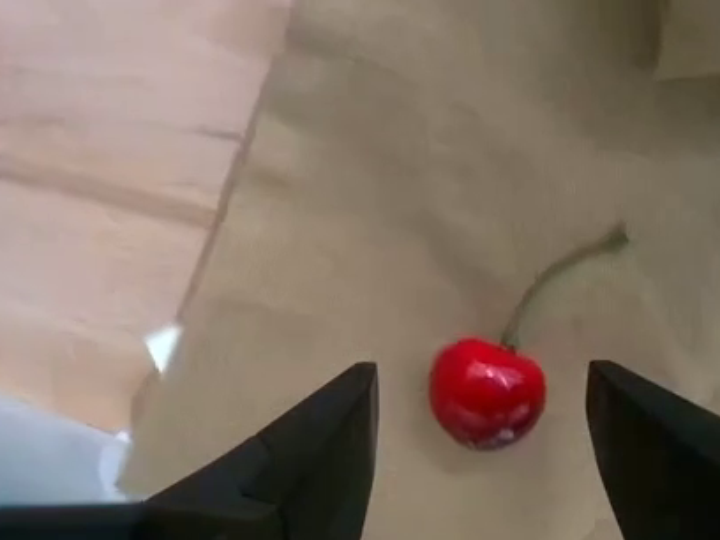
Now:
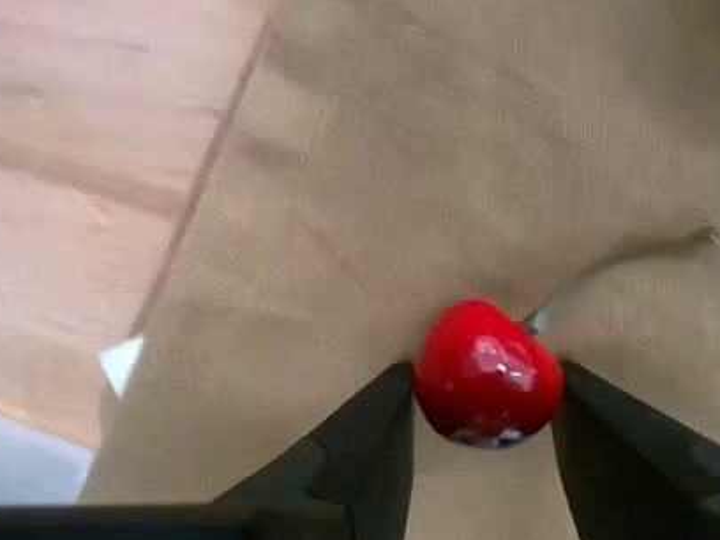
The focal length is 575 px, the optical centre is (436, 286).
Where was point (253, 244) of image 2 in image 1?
[266, 254]
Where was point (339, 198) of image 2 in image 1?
[334, 211]
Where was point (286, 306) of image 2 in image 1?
[296, 303]
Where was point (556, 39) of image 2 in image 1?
[493, 75]
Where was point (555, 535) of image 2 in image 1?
[536, 488]
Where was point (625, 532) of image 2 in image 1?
on the gripper
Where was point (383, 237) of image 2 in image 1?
[371, 240]
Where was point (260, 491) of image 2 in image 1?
on the gripper
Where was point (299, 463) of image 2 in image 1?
on the gripper
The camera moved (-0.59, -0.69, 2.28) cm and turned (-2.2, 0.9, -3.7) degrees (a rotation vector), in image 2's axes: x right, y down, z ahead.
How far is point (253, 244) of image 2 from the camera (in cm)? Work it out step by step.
Match in image 1: (266, 254)
Lens distortion: small
Without the rotation = (266, 254) rotated by (2.2, -0.9, 3.7) degrees = (259, 220)
Shift in y = 220 - 244 = -24 px
Pixels from centre = 220 - 286 = -66 px
Depth = (focal length * move down - pixels from centre * move ahead) / shift = (575 * (-0.69) - (-66) * 2.28) / (-24) = (-396.75 - (-150.48)) / (-24) = -246.27 / (-24) = 10.3 cm
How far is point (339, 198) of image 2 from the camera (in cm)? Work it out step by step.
Match in image 1: (334, 211)
Lens distortion: small
Without the rotation = (334, 211) rotated by (2.2, -0.9, 3.7) degrees = (330, 181)
Shift in y = 181 - 198 = -17 px
Pixels from centre = 181 - 286 = -105 px
Depth = (focal length * move down - pixels from centre * move ahead) / shift = (575 * (-0.69) - (-105) * 2.28) / (-17) = (-396.75 - (-239.4)) / (-17) = -157.35 / (-17) = 9.3 cm
